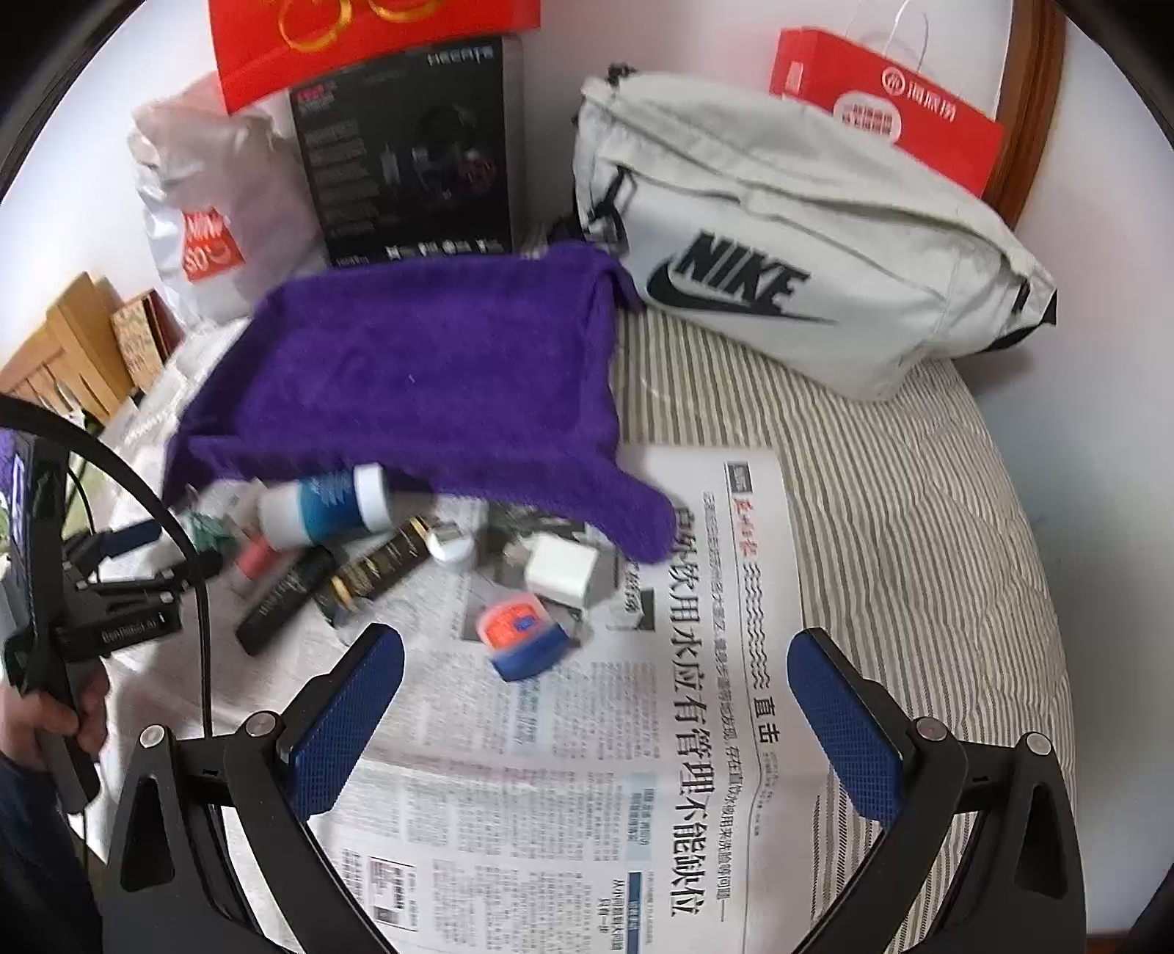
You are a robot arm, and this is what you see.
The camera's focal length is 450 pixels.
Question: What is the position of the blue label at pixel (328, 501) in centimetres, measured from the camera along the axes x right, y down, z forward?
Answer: (-14.0, 0.1, 20.6)

